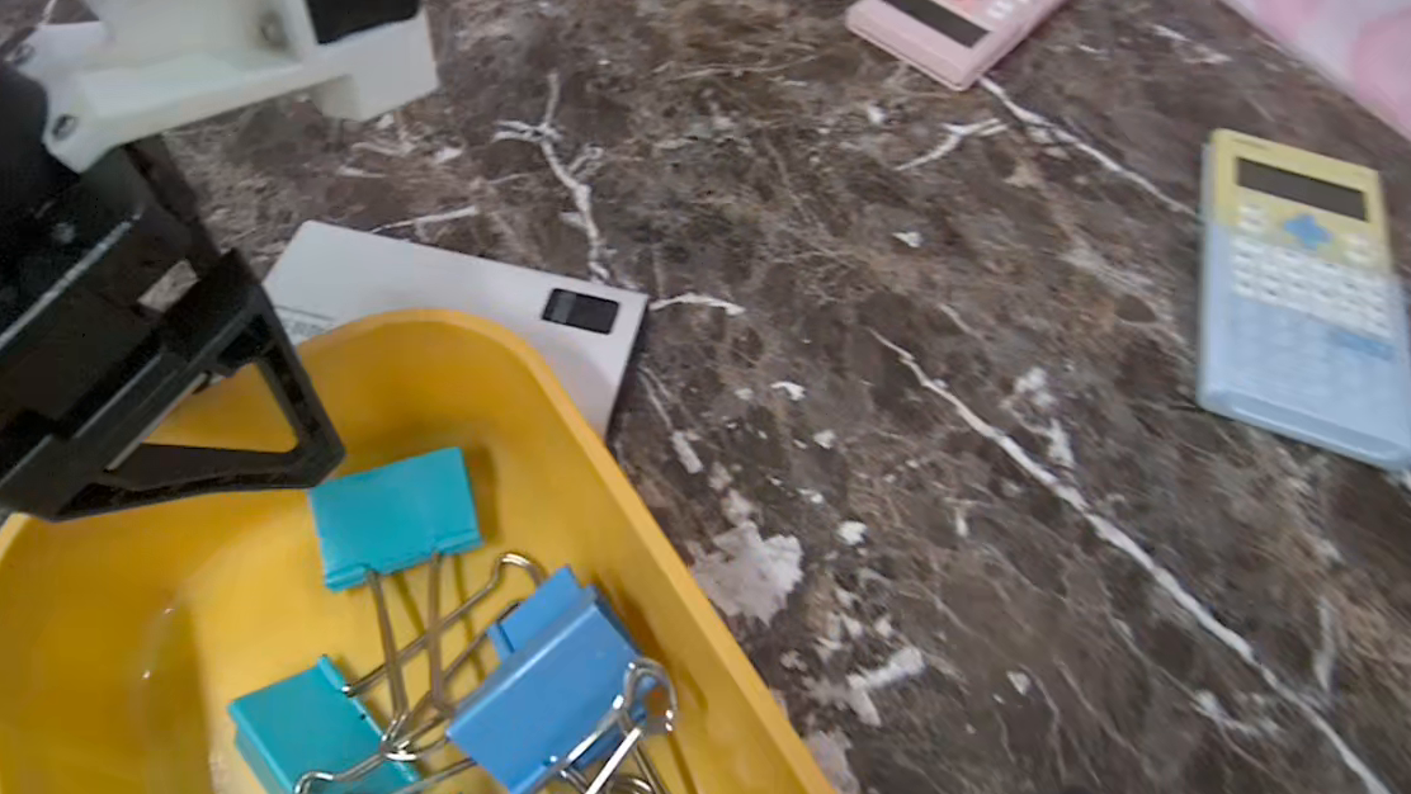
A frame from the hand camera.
Between the blue clip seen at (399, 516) and the blue-yellow calculator, which would max() with key set to pixel x return, the blue-yellow calculator or the blue clip?
[a] the blue clip [b] the blue-yellow calculator
Answer: [b] the blue-yellow calculator
Does a rightward nudge carry the blue clip away from the centre or toward the centre of the image?
[a] away from the centre [b] toward the centre
Answer: [b] toward the centre
Which of the blue clip or the blue-yellow calculator has the larger y coordinate if y increases upward in the image?
[a] the blue-yellow calculator [b] the blue clip
Answer: [a] the blue-yellow calculator
On a crowded shelf, which would be easier to squeeze into a gap, the blue-yellow calculator or the blue clip?
[a] the blue-yellow calculator [b] the blue clip
Answer: [b] the blue clip
Is the statement that the blue-yellow calculator outsizes the blue clip in real life untrue?
[a] yes [b] no
Answer: [b] no
Is the blue-yellow calculator less or more of a hazard to an arm working on the left side of the view than to one on the right?
[a] more [b] less
Answer: [b] less
